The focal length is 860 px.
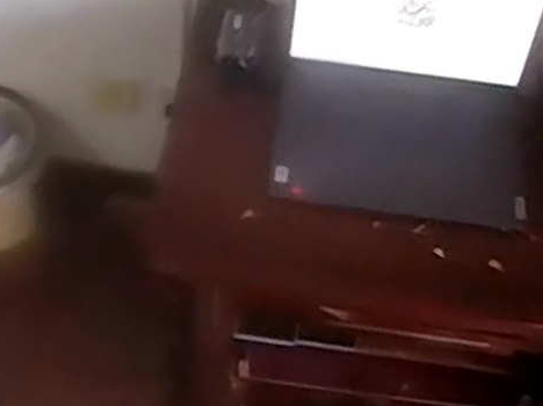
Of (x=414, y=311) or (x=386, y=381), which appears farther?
(x=386, y=381)

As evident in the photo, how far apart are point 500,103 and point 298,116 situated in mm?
298

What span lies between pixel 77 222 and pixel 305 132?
55.1cm

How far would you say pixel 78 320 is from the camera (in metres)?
1.578

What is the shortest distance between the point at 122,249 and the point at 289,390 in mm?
412

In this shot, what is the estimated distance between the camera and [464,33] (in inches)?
49.16

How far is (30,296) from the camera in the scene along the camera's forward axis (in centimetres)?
163.2

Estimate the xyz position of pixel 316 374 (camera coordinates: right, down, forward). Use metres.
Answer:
(0.076, 0.289, 1.441)

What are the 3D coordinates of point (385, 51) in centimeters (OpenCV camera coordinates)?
(16.4, -21.6, 126.8)

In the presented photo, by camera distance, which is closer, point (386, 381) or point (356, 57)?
point (356, 57)

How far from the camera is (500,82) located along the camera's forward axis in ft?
4.176

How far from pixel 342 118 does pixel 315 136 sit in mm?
49

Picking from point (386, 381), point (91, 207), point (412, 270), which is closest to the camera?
point (412, 270)

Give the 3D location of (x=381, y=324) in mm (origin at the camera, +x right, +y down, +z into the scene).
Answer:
(164, 181, 1280)

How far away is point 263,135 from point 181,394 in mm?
483

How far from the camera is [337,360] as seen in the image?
1.430 m

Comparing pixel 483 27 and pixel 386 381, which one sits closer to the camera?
pixel 483 27

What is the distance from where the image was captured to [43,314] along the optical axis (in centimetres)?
160.9

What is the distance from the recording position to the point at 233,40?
1302 mm

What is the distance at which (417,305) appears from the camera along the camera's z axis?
1249 millimetres

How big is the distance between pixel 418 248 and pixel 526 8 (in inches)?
14.25

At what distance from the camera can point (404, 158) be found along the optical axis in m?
1.271

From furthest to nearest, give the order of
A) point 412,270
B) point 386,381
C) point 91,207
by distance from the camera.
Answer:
point 91,207 > point 386,381 > point 412,270
